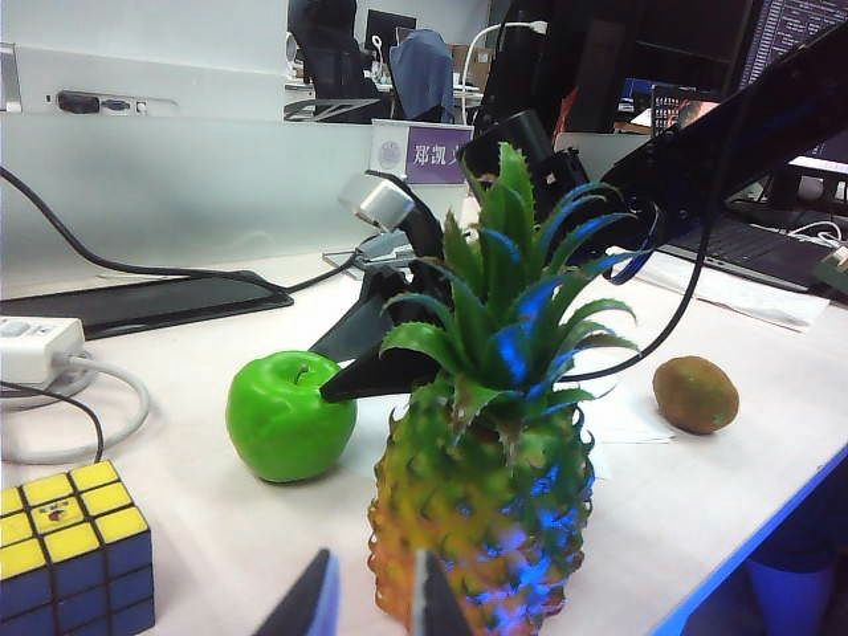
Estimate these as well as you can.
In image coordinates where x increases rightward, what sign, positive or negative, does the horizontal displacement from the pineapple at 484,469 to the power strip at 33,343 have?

negative

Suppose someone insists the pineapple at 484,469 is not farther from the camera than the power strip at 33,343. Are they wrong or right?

right

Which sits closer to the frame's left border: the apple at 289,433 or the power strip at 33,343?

the power strip

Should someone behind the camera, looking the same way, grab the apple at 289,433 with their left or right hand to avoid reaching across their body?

left

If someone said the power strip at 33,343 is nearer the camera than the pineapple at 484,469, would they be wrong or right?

wrong

